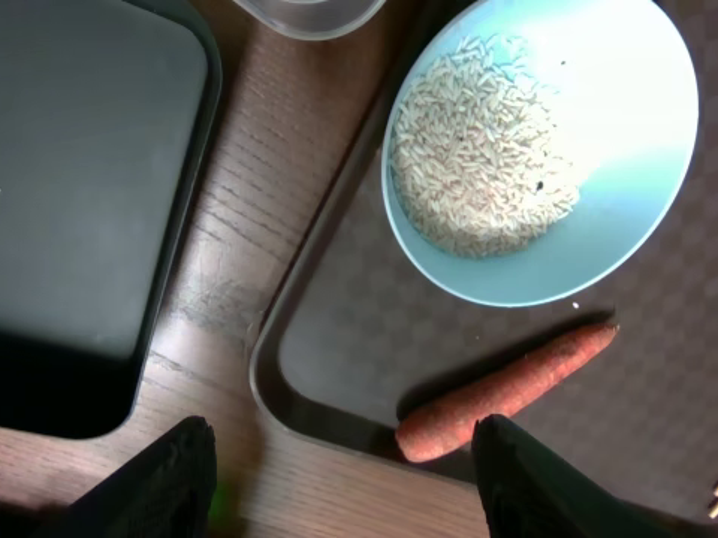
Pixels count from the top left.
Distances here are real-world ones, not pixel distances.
As the crow flies, the spot at pixel <694, 250> to the spot at pixel <325, 395> is 21.3 cm.
The spot at pixel <578, 331> sits 26.6 cm from the camera.
The distance between the camera and the spot at pixel <196, 455> comes out to 8.9 cm.
